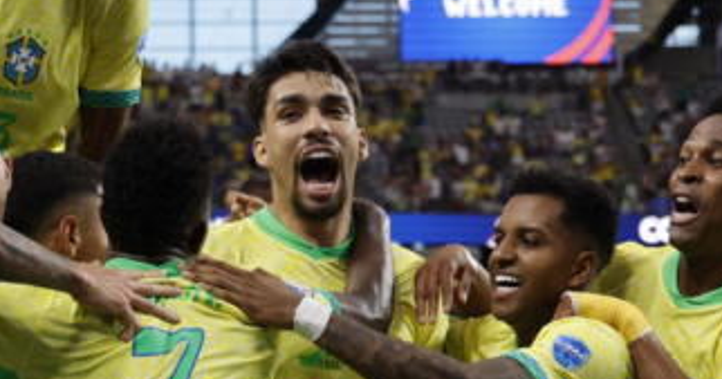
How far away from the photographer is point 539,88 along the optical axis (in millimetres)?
41127

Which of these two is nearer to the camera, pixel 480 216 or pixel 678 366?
pixel 678 366

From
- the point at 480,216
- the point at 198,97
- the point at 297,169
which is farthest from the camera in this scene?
the point at 198,97

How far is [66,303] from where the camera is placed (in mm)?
5240

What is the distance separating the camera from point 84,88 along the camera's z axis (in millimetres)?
7165

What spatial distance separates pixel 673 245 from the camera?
6233 millimetres

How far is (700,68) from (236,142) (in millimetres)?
13928

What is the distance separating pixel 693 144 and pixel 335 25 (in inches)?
1475

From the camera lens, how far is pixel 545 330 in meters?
5.68

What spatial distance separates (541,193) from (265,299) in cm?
128

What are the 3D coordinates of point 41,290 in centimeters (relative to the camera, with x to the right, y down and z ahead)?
(-106, 33, 528)

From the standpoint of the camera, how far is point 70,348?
5163 mm

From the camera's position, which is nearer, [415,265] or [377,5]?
[415,265]

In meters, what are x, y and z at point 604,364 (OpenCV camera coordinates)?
(0.82, 0.59, 5.58)

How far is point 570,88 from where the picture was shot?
41.3 m

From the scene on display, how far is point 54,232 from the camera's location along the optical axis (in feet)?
18.3

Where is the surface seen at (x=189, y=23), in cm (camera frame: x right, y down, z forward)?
(-549, -532, 5141)

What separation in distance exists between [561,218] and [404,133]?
3294 centimetres

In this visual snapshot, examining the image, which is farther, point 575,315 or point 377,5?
point 377,5

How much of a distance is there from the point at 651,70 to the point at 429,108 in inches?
267

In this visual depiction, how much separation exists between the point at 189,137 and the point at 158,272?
0.44 metres

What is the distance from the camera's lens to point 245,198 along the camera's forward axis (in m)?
6.96

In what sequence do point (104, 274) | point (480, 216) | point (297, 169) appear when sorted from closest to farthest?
1. point (104, 274)
2. point (297, 169)
3. point (480, 216)
